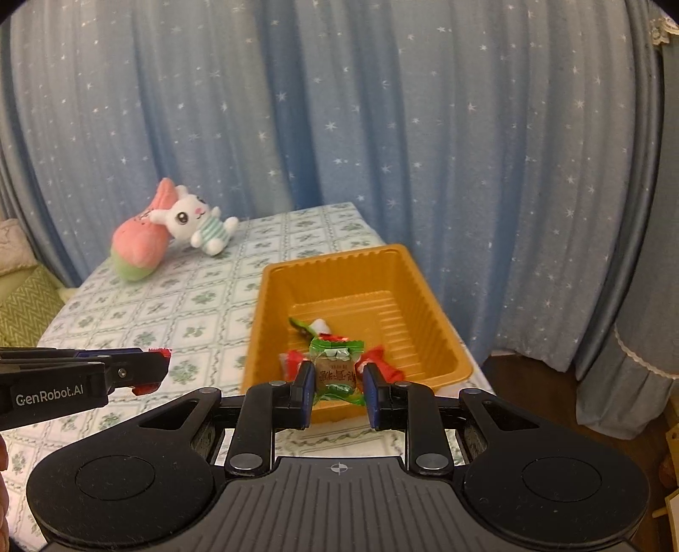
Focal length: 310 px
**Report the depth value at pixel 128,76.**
26.6 in

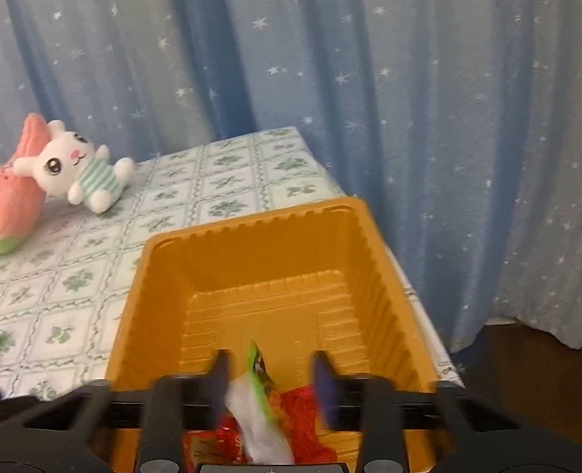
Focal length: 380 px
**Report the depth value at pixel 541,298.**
39.2 in

